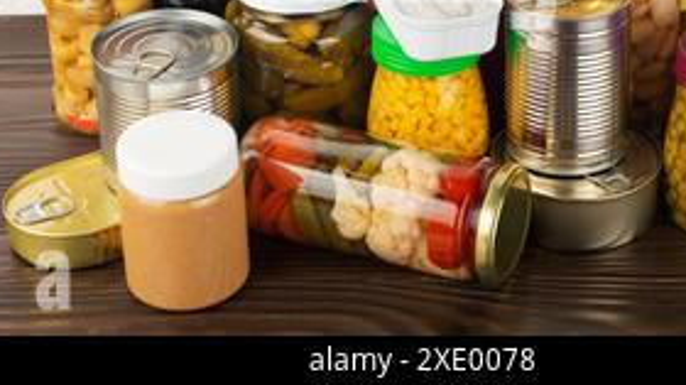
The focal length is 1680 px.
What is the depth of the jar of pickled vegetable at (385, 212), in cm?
105.5
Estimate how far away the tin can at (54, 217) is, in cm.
109.2
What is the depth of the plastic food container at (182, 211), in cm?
100.5
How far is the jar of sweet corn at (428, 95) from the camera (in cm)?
109.6
